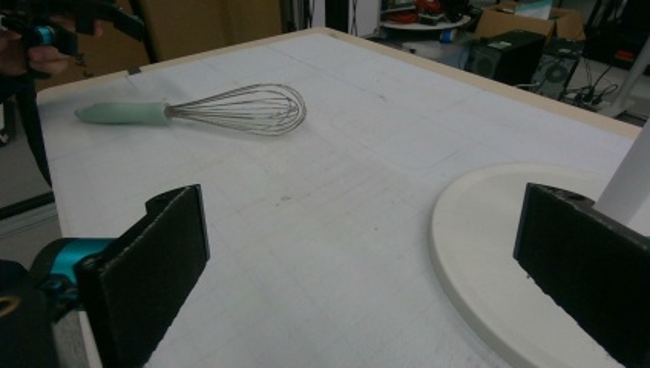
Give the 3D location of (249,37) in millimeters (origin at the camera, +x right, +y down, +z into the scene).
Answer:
(-442, -854, 1943)

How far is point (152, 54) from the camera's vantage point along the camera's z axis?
1743mm

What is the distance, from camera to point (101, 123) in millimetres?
408

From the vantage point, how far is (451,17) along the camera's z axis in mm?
2709

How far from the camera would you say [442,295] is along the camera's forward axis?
0.697 feet

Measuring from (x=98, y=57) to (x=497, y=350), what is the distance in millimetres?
1981

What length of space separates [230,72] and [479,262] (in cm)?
46.5

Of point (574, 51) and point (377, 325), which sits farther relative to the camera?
point (574, 51)

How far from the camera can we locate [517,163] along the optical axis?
0.305 m

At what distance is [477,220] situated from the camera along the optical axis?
24.9 centimetres

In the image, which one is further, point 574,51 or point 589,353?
point 574,51

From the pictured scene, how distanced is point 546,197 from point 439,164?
24.7 cm

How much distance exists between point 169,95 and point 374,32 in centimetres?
250.2

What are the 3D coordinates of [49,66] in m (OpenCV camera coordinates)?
(-0.299, -0.127, 0.360)

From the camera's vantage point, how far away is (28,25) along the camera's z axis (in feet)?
1.010

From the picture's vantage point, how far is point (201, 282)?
0.734 feet

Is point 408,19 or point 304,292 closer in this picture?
point 304,292

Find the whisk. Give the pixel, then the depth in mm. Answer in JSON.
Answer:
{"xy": [238, 108], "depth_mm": 433}
